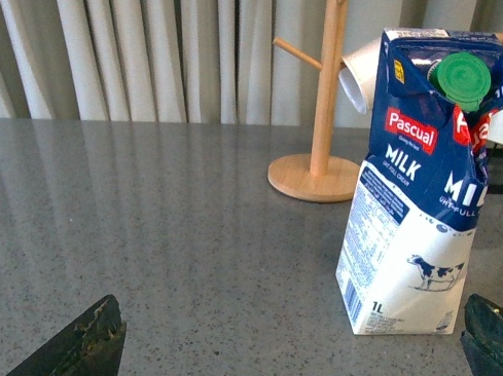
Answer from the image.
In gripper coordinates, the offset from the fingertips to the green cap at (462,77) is 11 cm to the right, 2 cm up and 15 cm forward.
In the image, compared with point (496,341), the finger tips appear higher.
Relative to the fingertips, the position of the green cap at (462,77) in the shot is higher.
